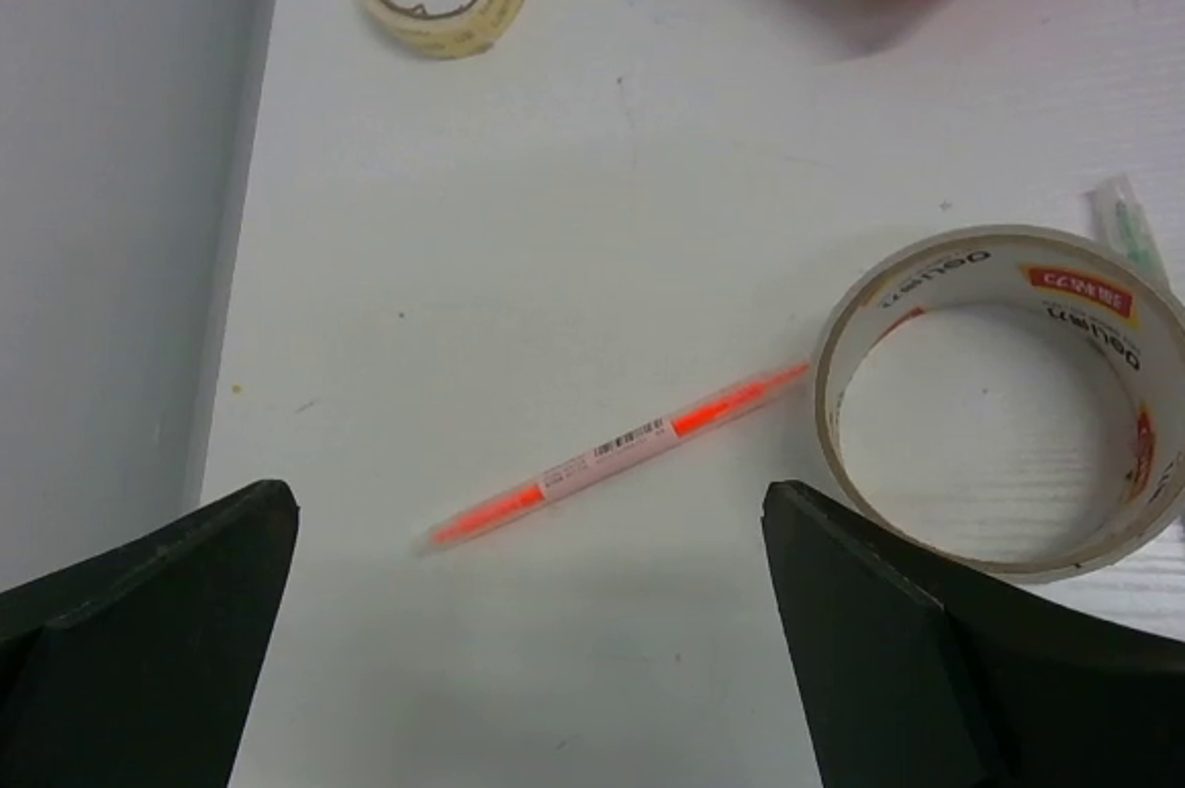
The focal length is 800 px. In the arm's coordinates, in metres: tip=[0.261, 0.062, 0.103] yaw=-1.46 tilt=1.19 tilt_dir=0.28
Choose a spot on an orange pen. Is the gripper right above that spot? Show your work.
Orange pen: at (613, 458)
Spot straight below the gripper: (677, 549)
Error right in the image ≈ -0.018 m
Error up in the image ≈ 0.029 m
Image right, in the arm's axes = (cos(yaw), sin(yaw)) = (cos(-1.46), sin(-1.46)) = (0.111, -0.994)
Image up, in the arm's axes = (-sin(yaw), cos(yaw)) = (0.994, 0.111)
Move = error right · image right + error up · image up = -0.018 · (0.111, -0.994) + 0.029 · (0.994, 0.111) = (0.027, 0.021) m
New position = tip + move = (0.261, 0.062) + (0.027, 0.021) = (0.288, 0.083) m
Length of the move = √(0.027² + 0.021²) = 0.034 m
Lined up (within 0.02 m)? 0.034 ≥ 0.02, so no
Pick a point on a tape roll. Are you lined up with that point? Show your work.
Tape roll: at (1010, 401)
Spot straight below the gripper: (677, 549)
Error right in the image ≈ 0.097 m
Error up in the image ≈ 0.036 m
Image right, in the arm's axes = (cos(yaw), sin(yaw)) = (cos(-1.46), sin(-1.46)) = (0.111, -0.994)
Image up, in the arm's axes = (-sin(yaw), cos(yaw)) = (0.994, 0.111)
Move = error right · image right + error up · image up = 0.097 · (0.111, -0.994) + 0.036 · (0.994, 0.111) = (0.047, -0.092) m
New position = tip + move = (0.261, 0.062) + (0.047, -0.092) = (0.308, -0.030) m
Length of the move = √(0.047² + (-0.092)²) = 0.103 m
Lined up (within 0.02 m)? 0.103 ≥ 0.02, so no
